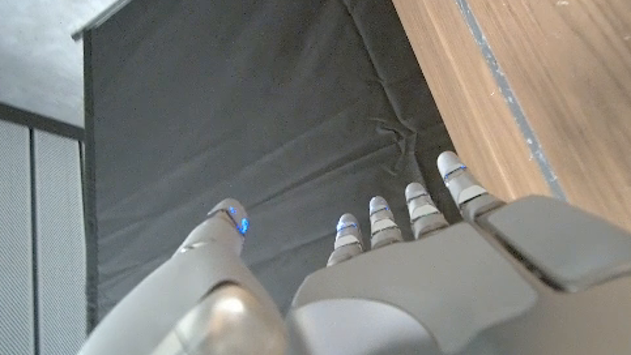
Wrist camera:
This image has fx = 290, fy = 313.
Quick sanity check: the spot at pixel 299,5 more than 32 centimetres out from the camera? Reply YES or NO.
YES
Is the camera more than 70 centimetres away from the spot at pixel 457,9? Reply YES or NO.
NO
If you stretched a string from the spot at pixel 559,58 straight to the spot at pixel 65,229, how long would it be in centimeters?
172.0 centimetres
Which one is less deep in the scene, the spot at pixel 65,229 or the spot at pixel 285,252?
The spot at pixel 285,252
